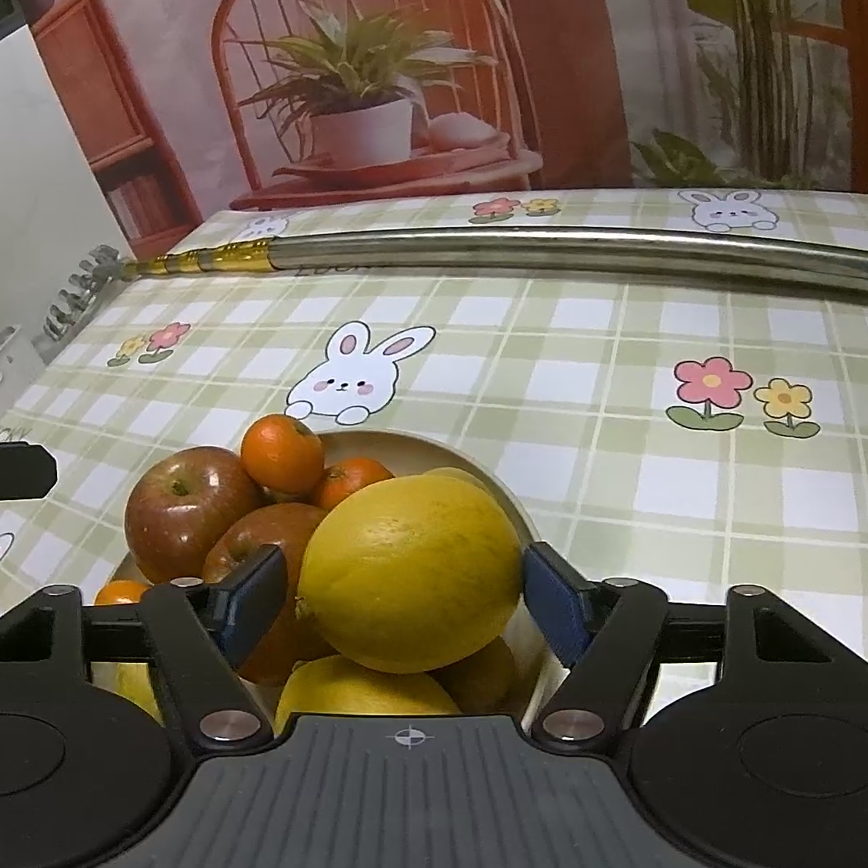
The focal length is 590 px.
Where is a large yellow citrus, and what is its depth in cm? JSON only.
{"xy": [410, 578], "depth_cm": 12.1}
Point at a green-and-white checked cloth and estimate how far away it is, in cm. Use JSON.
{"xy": [588, 440], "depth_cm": 27.0}
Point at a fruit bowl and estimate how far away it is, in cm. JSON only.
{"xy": [405, 455], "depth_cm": 26.3}
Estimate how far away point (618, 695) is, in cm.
6.3
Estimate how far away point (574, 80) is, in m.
0.58
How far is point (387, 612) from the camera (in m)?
0.12
